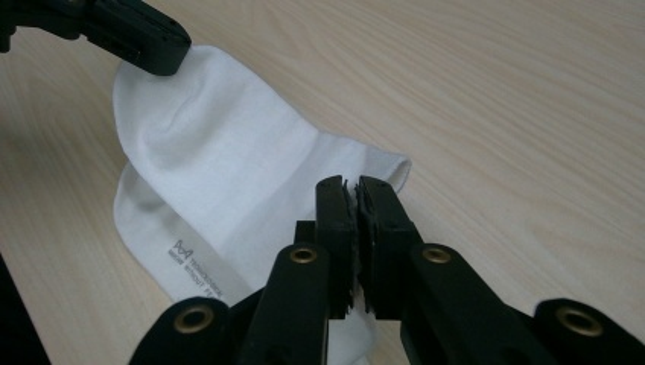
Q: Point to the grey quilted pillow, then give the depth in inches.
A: Not found
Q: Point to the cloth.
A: (x=228, y=183)
